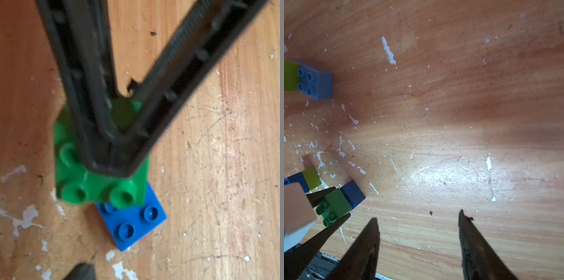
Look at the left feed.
Question: Distance of the flat blue brick at 135,222 relative to the surface at 76,269?
A: 2.5 in B: 3.8 in C: 1.6 in D: 6.0 in
Answer: B

Question: Find out if the flat blue brick at 135,222 is farther than 10 in from the camera
A: No B: Yes
Answer: A

Question: When you look at this picture and think about how far things are from the camera, which would you say is nearer, the surface at 213,261 or the surface at 76,269?
A: the surface at 213,261 B: the surface at 76,269
Answer: B

Question: Find the distance between the surface at 8,136 and the camera.
A: 8.4 in B: 4.1 in
Answer: A

